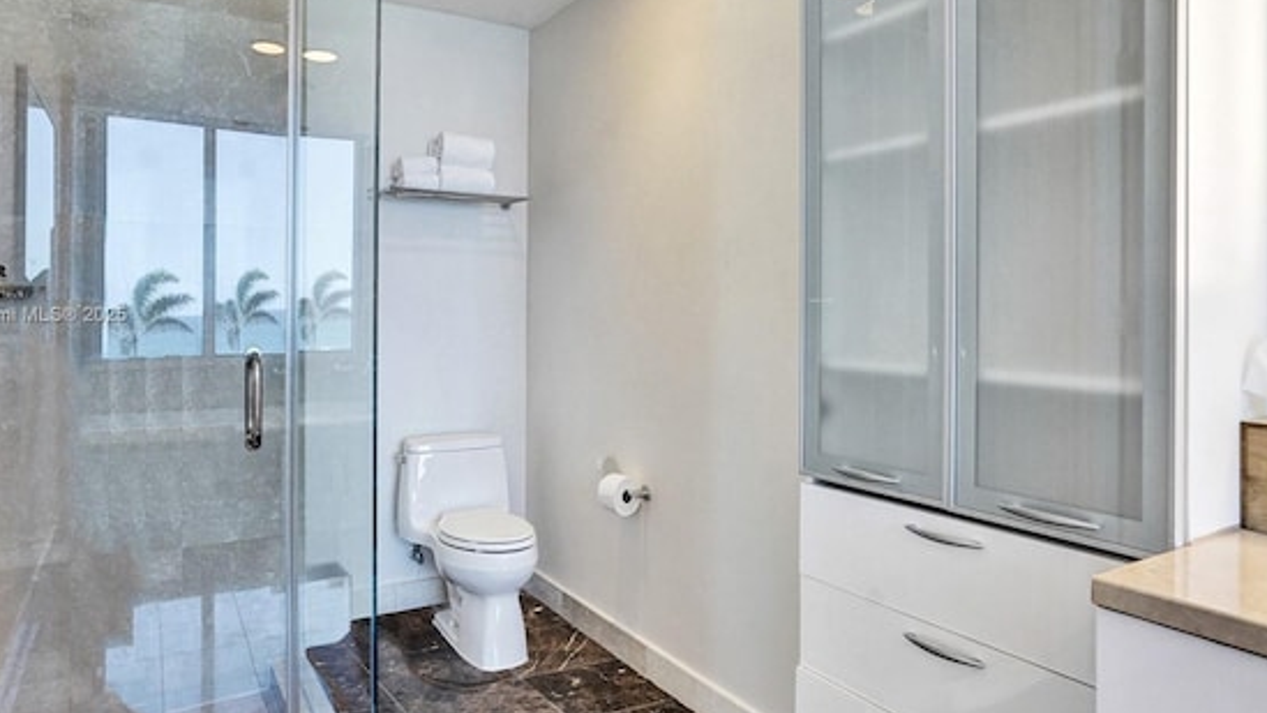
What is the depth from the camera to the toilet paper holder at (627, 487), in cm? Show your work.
Edge pixels: (601, 464), (649, 502)
Physical span across the line of sight ~ 21.4 cm
Span in the image = sqrt((649 - 601)**2 + (502 - 464)**2) = 61 px
Focal length ~ 800 px
Distance = focal length * physical span / span in the image = 800 * 21.4 / 61 = 280.7 cm
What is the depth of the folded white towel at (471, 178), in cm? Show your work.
Edge pixels: (438, 176), (496, 182)
Physical span across the line of sight ~ 23.6 cm
Span in the image = sqrt((496 - 438)**2 + (182 - 176)**2) = 58 px
Distance = focal length * physical span / span in the image = 800 * 23.6 / 58 = 325.5 cm
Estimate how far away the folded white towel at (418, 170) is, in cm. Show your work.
Edge pixels: (390, 172), (440, 172)
Physical span across the line of sight ~ 19.8 cm
Span in the image = 440 - 390 = 50 px
Distance = focal length * physical span / span in the image = 800 * 19.8 / 50 = 316.8 cm
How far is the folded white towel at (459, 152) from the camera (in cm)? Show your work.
Edge pixels: (431, 147), (496, 153)
Physical span across the line of sight ~ 27.0 cm
Span in the image = sqrt((496 - 431)**2 + (153 - 147)**2) = 65 px
Distance = focal length * physical span / span in the image = 800 * 27.0 / 65 = 332.3 cm
